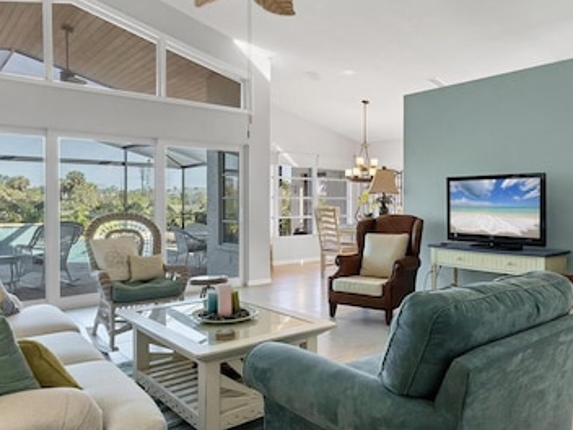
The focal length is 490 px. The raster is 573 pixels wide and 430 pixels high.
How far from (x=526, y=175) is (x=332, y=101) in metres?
4.68

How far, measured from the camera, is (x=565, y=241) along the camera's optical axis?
4260 millimetres

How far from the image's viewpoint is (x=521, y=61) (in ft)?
18.5

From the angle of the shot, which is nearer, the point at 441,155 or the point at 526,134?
the point at 526,134

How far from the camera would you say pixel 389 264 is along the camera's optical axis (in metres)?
4.90

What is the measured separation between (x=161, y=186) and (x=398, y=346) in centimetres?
538

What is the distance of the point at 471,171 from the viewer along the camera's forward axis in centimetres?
507

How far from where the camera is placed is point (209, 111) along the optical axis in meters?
6.63

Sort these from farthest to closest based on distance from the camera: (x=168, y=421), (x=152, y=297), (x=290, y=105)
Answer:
1. (x=290, y=105)
2. (x=152, y=297)
3. (x=168, y=421)

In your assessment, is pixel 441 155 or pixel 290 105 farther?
pixel 290 105

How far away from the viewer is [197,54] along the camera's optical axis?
6.54m

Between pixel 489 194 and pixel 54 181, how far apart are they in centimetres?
465

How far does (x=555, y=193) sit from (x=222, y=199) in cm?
431

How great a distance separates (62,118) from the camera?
18.6 feet

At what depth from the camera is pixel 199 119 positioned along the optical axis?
21.5 ft

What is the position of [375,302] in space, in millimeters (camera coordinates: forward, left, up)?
(4601, -863, -834)

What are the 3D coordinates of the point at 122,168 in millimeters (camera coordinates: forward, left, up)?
(6229, 1941, 559)

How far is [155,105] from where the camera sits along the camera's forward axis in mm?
6247

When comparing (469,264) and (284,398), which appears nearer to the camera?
(284,398)

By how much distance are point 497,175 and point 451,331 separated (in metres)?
3.84

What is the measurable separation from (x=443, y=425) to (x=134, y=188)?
5633 millimetres

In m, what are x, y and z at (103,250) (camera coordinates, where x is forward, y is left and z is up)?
(4.48, 1.56, -0.31)

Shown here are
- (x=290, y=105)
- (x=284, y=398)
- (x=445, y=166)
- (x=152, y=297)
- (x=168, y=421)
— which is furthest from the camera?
(x=290, y=105)
